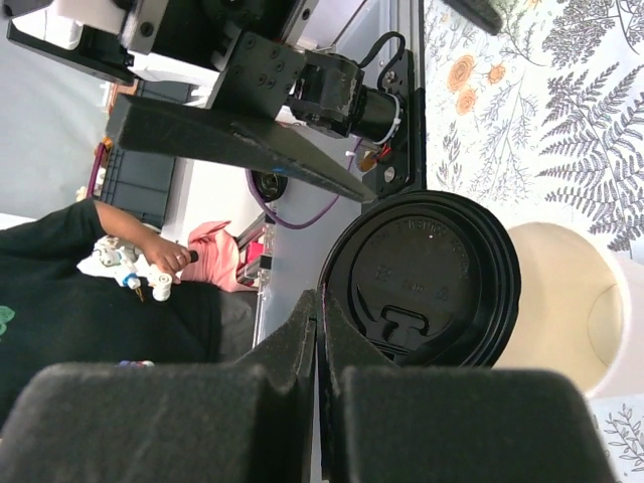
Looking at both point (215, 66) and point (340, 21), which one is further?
point (340, 21)

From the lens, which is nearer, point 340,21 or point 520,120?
point 520,120

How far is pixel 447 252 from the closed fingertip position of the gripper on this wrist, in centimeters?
5.8

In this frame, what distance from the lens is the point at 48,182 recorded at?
2094mm

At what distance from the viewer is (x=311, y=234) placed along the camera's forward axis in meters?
0.715

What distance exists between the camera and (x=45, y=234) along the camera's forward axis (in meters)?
0.967

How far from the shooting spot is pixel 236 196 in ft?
7.481

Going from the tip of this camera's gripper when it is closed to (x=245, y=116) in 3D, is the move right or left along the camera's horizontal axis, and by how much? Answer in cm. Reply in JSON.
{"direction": "left", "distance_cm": 3.8}

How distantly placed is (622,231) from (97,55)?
0.531 meters

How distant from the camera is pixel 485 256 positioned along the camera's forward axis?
16.8 centimetres

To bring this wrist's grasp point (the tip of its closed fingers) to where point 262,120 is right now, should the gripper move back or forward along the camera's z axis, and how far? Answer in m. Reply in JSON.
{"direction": "forward", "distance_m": 0.061}

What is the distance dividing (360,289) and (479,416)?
5.08 inches

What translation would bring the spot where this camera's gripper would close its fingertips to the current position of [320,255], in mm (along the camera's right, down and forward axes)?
(-2, -4, 514)

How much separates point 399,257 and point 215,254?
982 millimetres

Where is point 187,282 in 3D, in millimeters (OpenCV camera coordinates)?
(-373, 100, 1092)

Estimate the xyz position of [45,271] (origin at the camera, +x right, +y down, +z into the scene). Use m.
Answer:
(-0.668, 0.061, 0.945)

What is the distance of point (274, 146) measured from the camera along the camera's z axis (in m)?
0.186

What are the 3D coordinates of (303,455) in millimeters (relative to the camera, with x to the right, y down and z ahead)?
(-3, 34, 64)

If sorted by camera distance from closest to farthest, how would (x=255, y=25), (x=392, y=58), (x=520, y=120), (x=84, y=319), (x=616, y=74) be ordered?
(x=255, y=25), (x=616, y=74), (x=520, y=120), (x=392, y=58), (x=84, y=319)

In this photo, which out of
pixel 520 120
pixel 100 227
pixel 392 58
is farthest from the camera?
pixel 100 227

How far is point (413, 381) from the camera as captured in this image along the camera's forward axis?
33 millimetres

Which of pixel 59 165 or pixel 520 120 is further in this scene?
pixel 59 165

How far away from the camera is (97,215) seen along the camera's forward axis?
1011 millimetres

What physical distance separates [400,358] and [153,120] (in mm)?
140

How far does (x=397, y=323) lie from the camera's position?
164 mm

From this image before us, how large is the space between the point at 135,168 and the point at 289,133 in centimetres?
223.0

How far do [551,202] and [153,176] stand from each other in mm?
2232
